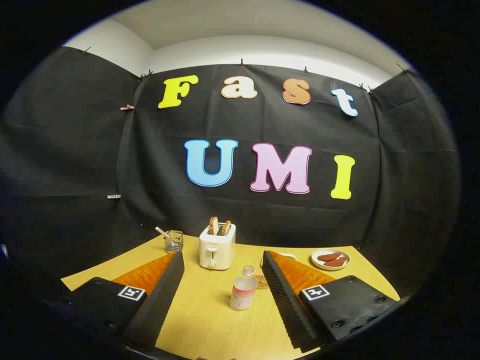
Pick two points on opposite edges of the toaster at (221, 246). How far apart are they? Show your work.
True span ≈ 12.3 cm
Endpoints: (199, 246), (234, 246)
Apparent span = 234 - 199 = 35 px
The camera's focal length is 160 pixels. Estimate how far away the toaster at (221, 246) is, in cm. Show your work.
Distance from the camera = focal length * true span / apparent span = 160 * 12.3 / 35 = 56.2 cm
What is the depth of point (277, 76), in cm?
88.9
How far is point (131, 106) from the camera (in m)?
0.962
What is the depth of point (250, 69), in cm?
91.2
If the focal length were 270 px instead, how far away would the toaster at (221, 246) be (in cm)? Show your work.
Distance from the camera = focal length * true span / apparent span = 270 * 12.3 / 35 = 94.9 cm
